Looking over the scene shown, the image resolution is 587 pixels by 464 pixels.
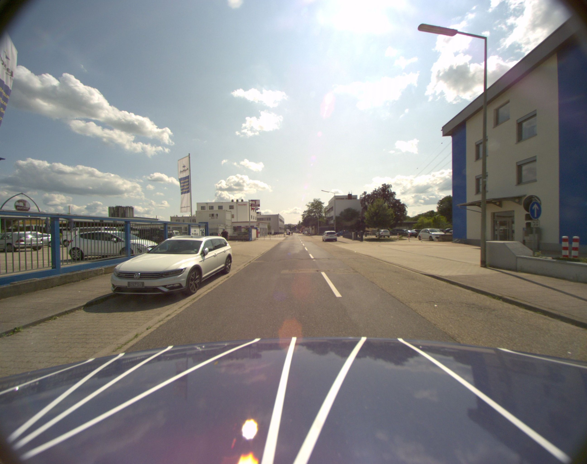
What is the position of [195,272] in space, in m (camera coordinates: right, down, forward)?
(-2.62, 1.01, 5.44)

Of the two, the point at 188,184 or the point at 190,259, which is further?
the point at 188,184

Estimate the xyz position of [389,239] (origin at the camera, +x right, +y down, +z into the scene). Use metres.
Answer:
(11.91, 0.68, 25.87)

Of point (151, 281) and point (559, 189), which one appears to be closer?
point (151, 281)

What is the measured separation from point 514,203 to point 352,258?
13.8 metres

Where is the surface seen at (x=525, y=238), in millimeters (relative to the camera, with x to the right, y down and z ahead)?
(15782, 292, 14088)

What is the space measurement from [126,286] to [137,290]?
11.8 inches

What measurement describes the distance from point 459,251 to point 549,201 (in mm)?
6247

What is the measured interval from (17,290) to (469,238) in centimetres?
2734

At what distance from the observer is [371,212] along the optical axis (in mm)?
27905

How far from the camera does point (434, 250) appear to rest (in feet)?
46.6

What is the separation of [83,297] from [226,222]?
33.1 metres

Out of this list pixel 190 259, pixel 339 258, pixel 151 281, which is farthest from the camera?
pixel 339 258

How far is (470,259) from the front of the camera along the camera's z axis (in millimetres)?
9789

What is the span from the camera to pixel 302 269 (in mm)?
8881

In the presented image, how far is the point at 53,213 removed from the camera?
6208 centimetres

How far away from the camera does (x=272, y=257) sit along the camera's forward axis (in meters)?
14.0

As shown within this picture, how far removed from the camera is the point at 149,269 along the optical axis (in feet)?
16.3

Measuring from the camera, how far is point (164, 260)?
219 inches

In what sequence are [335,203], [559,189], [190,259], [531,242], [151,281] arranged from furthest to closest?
[335,203], [531,242], [559,189], [190,259], [151,281]

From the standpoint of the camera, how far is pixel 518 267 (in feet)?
21.8

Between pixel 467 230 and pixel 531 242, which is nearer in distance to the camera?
pixel 531 242

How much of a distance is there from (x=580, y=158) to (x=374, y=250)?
1180cm
